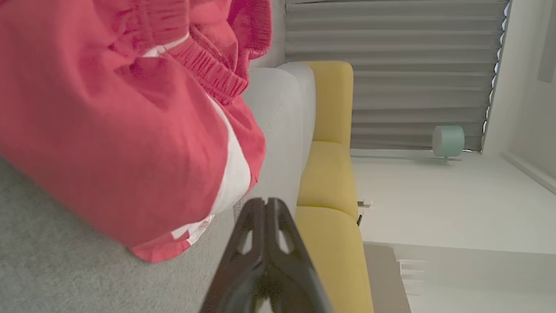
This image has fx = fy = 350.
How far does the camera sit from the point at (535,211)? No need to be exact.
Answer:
Approx. 2.41 metres
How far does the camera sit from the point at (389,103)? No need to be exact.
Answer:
Approx. 3.63 metres
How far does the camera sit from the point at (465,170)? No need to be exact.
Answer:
Approx. 3.18 metres
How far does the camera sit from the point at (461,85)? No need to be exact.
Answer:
Approx. 3.49 metres
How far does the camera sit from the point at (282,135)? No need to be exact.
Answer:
Approx. 0.97 metres
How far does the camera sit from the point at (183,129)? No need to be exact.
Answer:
Approx. 0.11 metres
